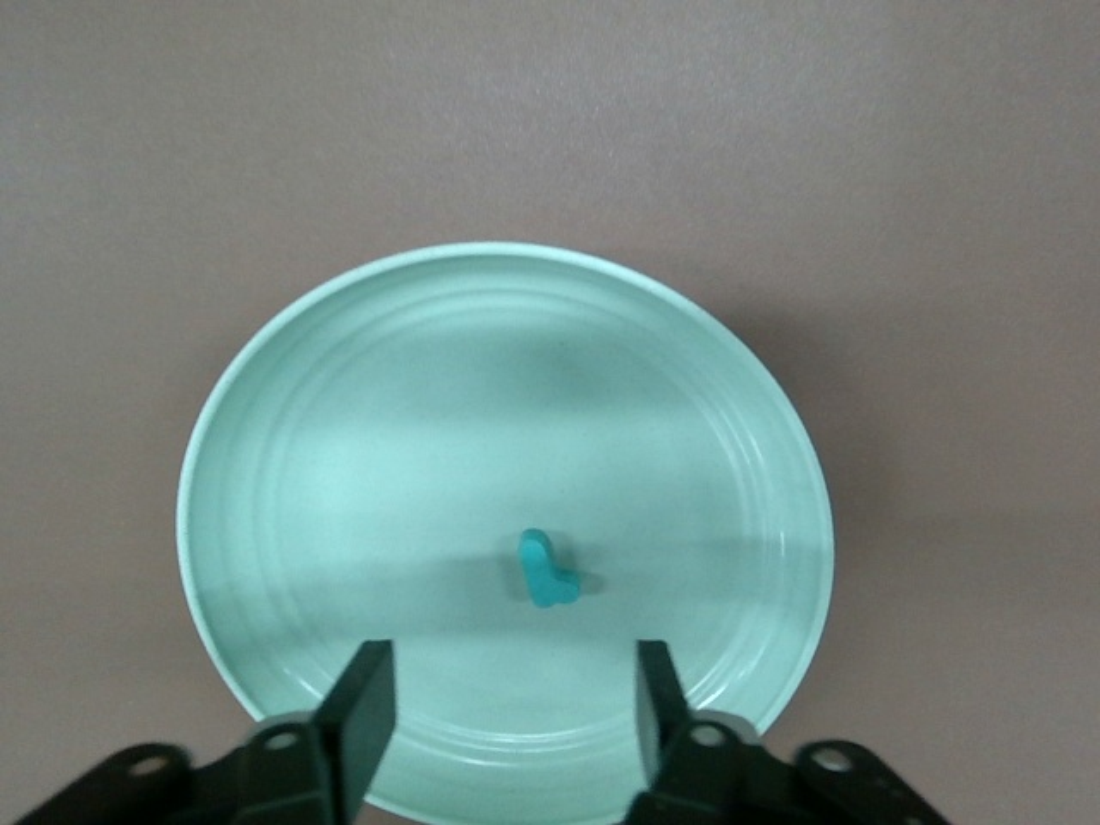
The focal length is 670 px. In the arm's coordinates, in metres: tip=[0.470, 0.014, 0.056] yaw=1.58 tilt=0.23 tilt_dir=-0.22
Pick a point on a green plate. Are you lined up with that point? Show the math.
Green plate: pixel (452, 399)
Going straight down, the gripper lands at: (531, 564)
Offset right in the image ≈ -0.024 m
Offset up in the image ≈ 0.052 m
Image right, in the arm's axes = (cos(yaw), sin(yaw)) = (cos(1.58), sin(1.58)) = (-0.009, 1.000)
Image up, in the arm's axes = (-sin(yaw), cos(yaw)) = (-1.000, -0.009)
Move = offset right × image right + offset up × image up = -0.024 × (-0.009, 1.000) + 0.052 × (-1.000, -0.009) = (-0.052, -0.024) m
Target = tip + move = (0.470, 0.014) + (-0.052, -0.024) = (0.418, -0.010) m
Distance to move = √((-0.052)² + (-0.024)²) = 0.057 m
Lined up (within 0.02 m)? 0.057 ≥ 0.02, so no
